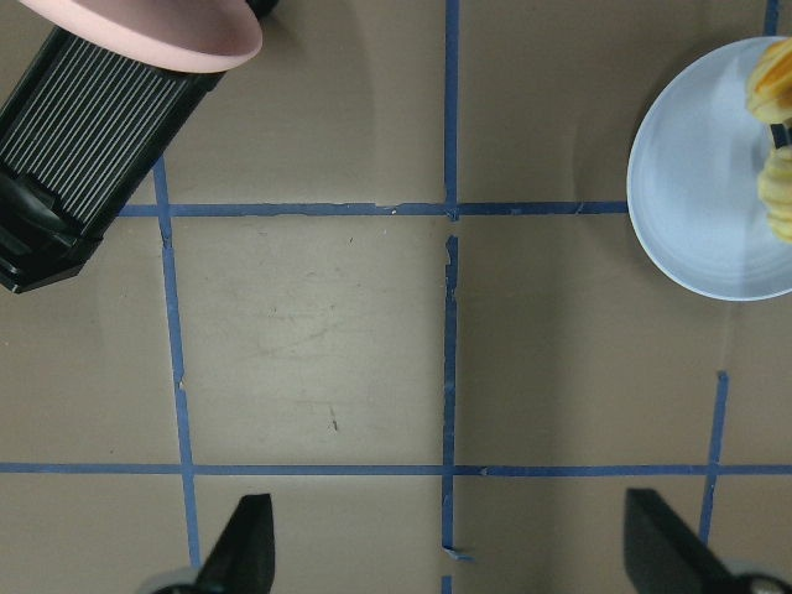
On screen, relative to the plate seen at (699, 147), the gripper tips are lower.
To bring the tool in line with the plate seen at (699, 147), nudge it right.
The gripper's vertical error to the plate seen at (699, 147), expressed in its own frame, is 144mm up.
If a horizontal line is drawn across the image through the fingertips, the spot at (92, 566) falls below it.
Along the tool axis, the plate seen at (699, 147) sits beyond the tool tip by 317mm.
